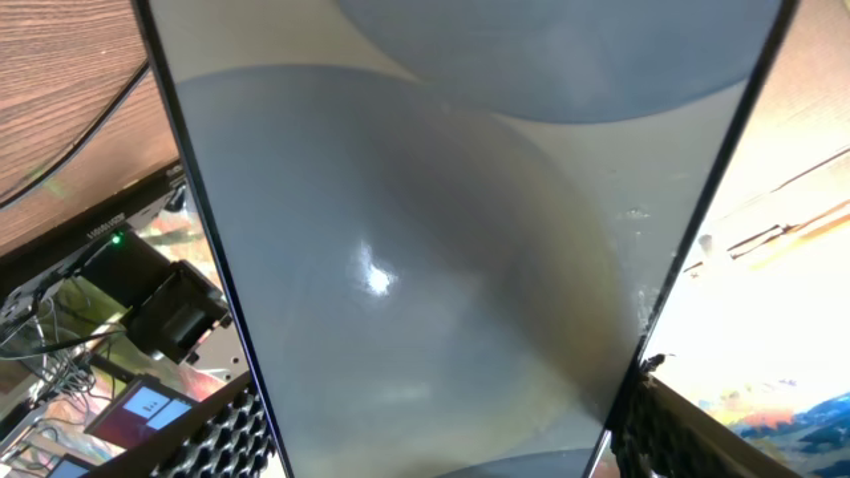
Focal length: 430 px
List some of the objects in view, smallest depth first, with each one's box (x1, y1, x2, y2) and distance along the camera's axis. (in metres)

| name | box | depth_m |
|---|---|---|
| black monitor | [135, 0, 793, 478] | 0.069 |
| black electronic device | [80, 231, 230, 364] | 0.409 |

